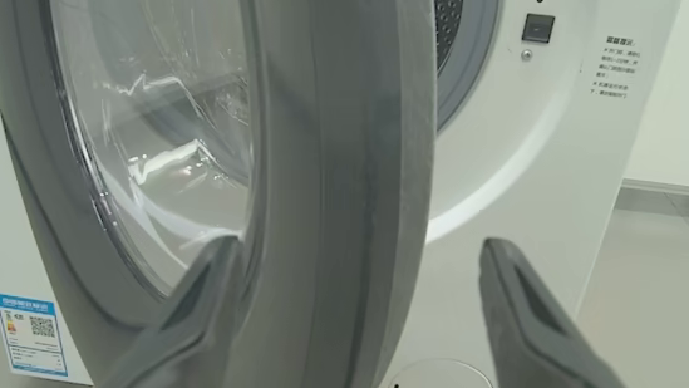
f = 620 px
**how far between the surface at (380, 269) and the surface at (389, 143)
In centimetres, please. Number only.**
3.4

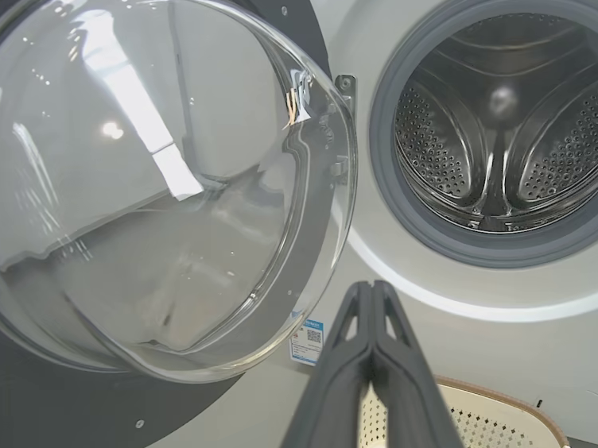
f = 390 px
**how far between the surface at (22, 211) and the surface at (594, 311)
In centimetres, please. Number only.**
55.4

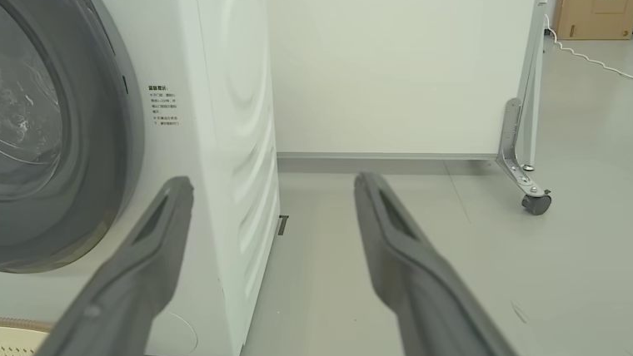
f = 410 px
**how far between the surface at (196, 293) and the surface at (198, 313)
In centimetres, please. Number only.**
3.8

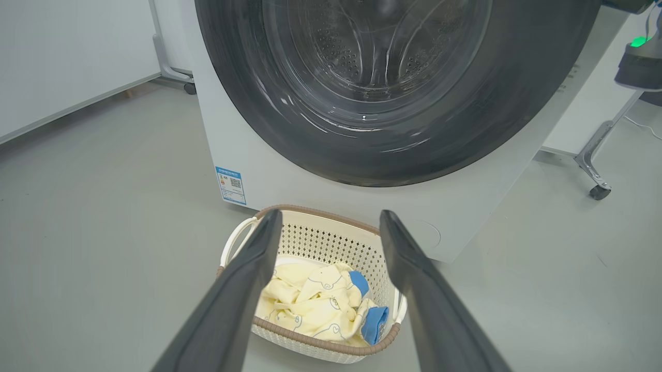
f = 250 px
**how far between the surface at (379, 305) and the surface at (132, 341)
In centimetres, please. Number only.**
42.0

